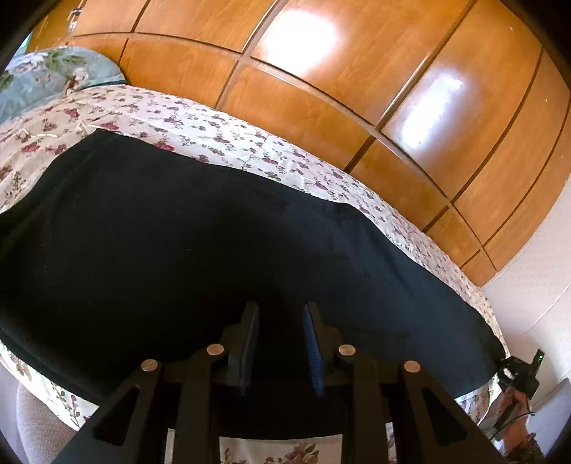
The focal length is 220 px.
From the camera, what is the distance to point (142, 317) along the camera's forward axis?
0.091 m

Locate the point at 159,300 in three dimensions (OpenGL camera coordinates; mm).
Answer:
(-64, -27, -102)

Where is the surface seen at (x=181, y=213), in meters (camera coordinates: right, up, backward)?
(-0.069, 0.025, -0.142)

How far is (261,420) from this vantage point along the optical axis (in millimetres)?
87

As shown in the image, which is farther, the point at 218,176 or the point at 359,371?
the point at 218,176

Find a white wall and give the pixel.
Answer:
(528,296)

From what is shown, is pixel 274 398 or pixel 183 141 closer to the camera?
pixel 274 398

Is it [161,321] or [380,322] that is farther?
[380,322]

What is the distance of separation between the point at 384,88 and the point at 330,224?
0.478m

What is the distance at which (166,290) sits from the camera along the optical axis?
4.22 inches

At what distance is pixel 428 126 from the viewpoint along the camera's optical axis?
44.5 centimetres

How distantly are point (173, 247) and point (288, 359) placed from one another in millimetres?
97

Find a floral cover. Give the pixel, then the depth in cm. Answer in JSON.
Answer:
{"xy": [200, 121], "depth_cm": 34.0}

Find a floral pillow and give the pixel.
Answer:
(46, 75)

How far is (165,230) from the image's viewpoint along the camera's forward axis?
128mm

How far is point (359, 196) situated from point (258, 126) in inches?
12.26

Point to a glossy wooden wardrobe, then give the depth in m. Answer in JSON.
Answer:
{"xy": [357, 89], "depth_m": 0.419}

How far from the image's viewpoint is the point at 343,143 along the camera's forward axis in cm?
52.1

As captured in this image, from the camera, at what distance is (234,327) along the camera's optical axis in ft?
0.310

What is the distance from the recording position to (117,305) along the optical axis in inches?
3.40
